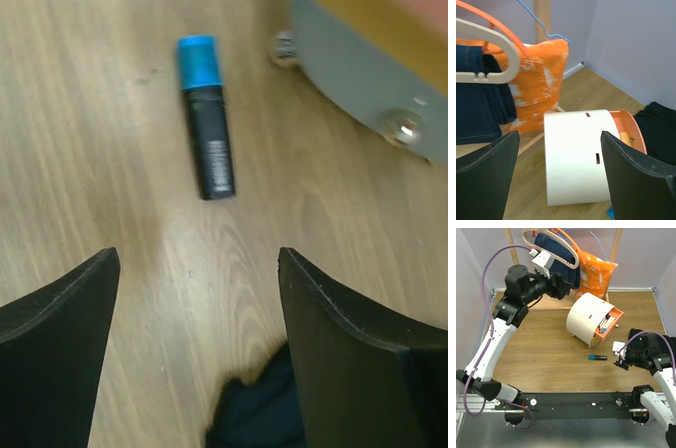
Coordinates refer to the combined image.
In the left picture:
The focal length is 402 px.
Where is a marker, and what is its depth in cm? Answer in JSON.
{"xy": [207, 121], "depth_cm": 25.8}
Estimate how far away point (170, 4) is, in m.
0.265
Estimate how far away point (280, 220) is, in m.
0.290
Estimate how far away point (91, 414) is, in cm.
11.7
